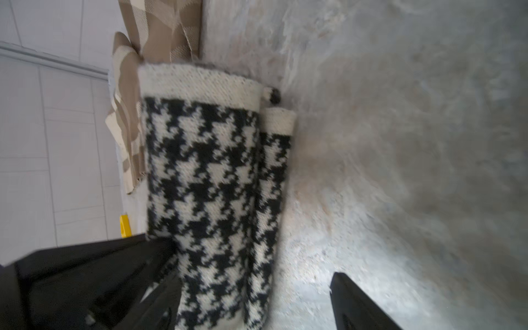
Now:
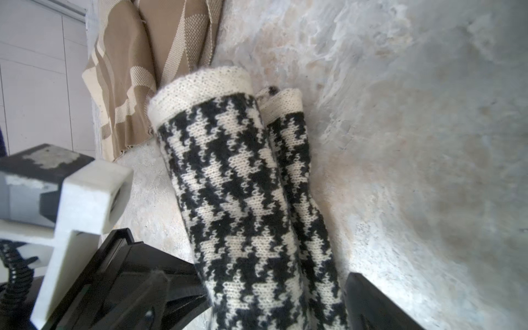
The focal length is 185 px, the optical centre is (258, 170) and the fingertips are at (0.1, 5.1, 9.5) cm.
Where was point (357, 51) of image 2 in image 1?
[304, 39]
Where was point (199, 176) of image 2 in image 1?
[170, 167]
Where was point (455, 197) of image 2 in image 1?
[411, 146]
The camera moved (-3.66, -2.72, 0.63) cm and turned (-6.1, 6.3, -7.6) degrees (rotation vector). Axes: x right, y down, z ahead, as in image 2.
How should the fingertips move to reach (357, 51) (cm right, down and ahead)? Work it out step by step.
Same point in image 1: (304, 39)
Lens distortion: small
Corrected for the turn = (304, 39) rotated by (6.1, -6.3, 7.6) degrees = (305, 18)
Disparity in x = 305 − 357 = -52 px
Pixels from centre = 305 − 258 = 47 px
Depth = (focal length × move right − pixels from centre × move ahead) / disparity = (185 × (-3.66) − 47 × 0.63) / (-52) = (-677.1 − 29.61) / (-52) = -706.71 / (-52) = 13.6 cm
Right of the camera ≈ 7.3 cm
Down from the camera ≈ -8.1 cm
Offset = (right, down, depth) − fingertips = (7.3, -8.1, 13.6) − (0.1, 5.1, 9.5) = (7.2, -13.2, 4.1) cm
Between the fingers? no
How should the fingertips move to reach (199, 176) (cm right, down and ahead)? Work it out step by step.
Same point in image 1: (170, 167)
Lens distortion: small
Corrected for the turn = (170, 167) rotated by (6.1, -6.3, 7.6) degrees = (145, 132)
Disparity in x = 145 − 199 = -54 px
Pixels from centre = 145 − 258 = -113 px
Depth = (focal length × move right − pixels from centre × move ahead) / disparity = (185 × (-3.66) − (-113) × 0.63) / (-54) = (-677.1 − (-71.19)) / (-54) = -605.91 / (-54) = 11.2 cm
Right of the camera = (x − centre x) × depth / focal length = (199 − 258) × 11.2 / 185 = -3.6 cm
Down from the camera = (y − centre y) × depth / focal length = (176 − 170) × 11.2 / 185 = 0.4 cm
Offset = (right, down, depth) − fingertips = (-3.6, 0.4, 11.2) − (0.1, 5.1, 9.5) = (-3.7, -4.7, 1.7) cm
Between the fingers? no
